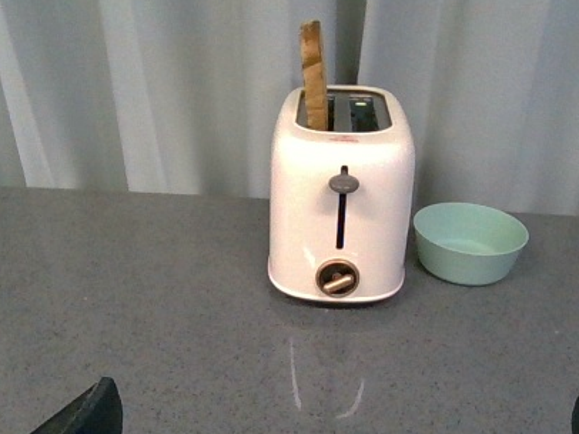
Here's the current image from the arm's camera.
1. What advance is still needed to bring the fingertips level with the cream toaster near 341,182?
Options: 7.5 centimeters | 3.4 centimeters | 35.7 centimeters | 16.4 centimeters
35.7 centimeters
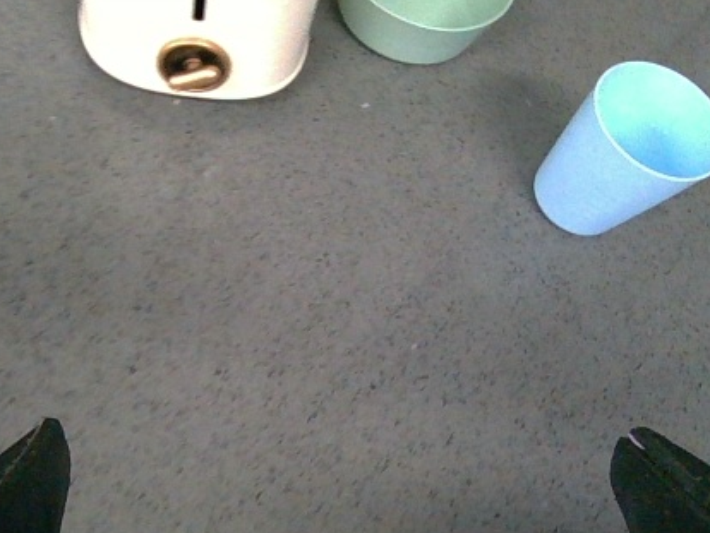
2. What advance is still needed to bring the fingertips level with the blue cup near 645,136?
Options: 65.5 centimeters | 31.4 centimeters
31.4 centimeters
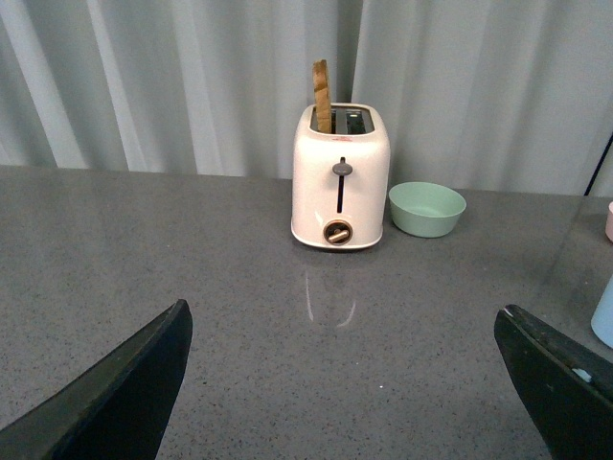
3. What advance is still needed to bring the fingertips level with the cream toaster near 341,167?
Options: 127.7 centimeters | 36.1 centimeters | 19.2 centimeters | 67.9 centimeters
36.1 centimeters
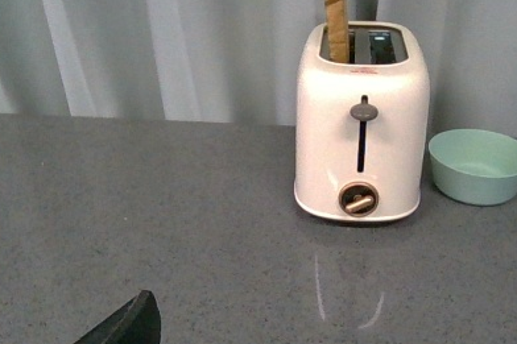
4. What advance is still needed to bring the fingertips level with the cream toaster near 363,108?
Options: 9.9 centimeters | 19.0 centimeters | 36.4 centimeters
36.4 centimeters
